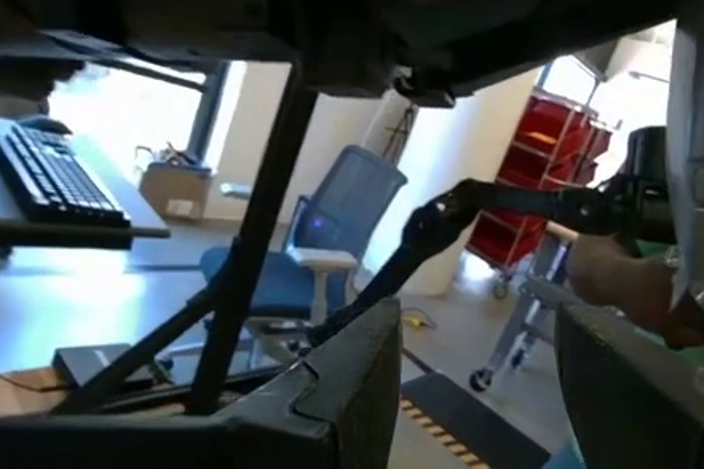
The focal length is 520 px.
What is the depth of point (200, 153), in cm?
339.4
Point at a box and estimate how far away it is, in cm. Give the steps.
Pixel: (174, 181)
Opposite edges: (172, 218), (177, 162)
Span in the image = √((177 - 172)² + (218 - 162)²) = 56 px
True span ≈ 36.2 cm
Depth = focal length × true span / span in the image = 520 × 36.2 / 56 = 336.1 cm
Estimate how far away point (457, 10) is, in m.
0.09
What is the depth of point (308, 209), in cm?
232.7
